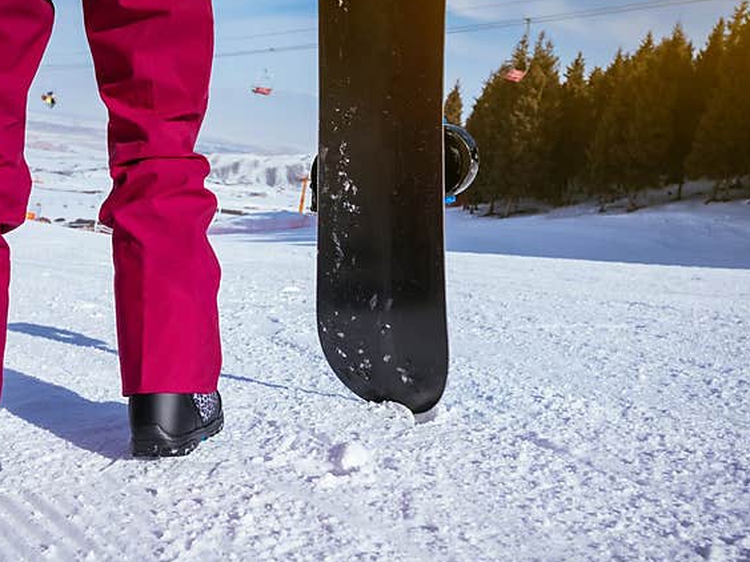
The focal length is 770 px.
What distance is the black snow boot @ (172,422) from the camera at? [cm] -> Close to 130.0 cm.
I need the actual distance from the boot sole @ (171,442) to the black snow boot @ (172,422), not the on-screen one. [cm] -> 3.4 cm
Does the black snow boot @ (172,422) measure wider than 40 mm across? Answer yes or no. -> yes
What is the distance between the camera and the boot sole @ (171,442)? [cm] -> Looks like 130.1 cm.
